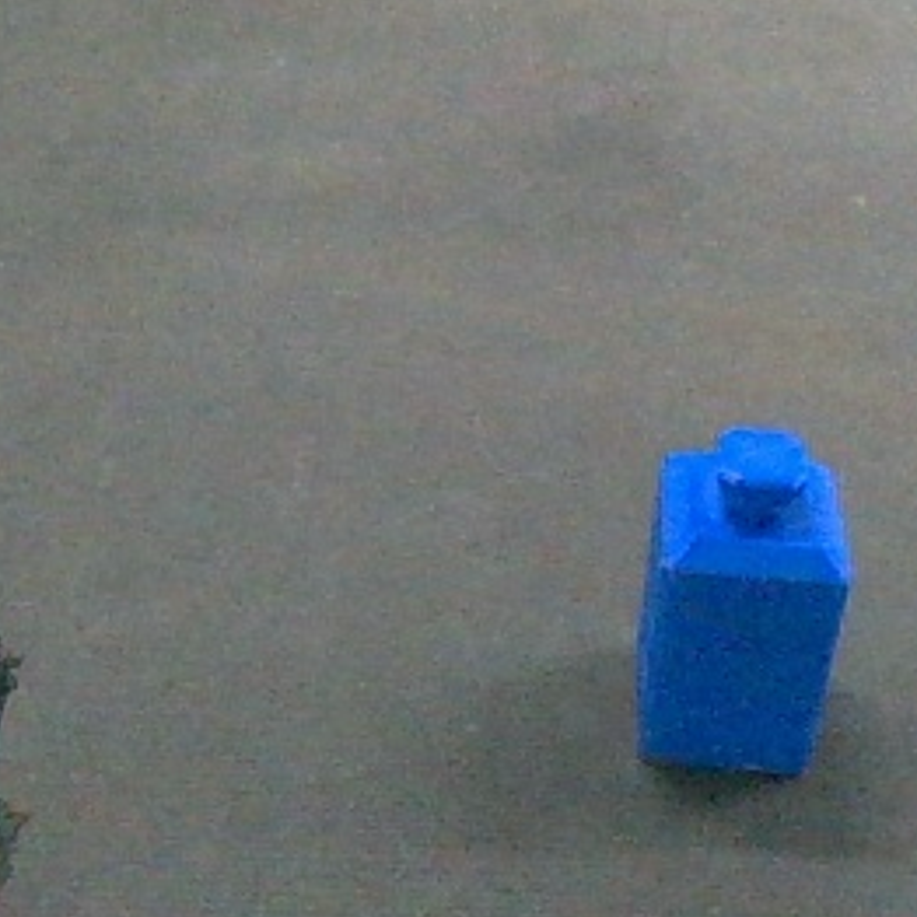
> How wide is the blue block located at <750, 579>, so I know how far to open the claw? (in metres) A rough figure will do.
about 0.05 metres
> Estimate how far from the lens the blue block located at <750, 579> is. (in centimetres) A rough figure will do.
about 33 centimetres
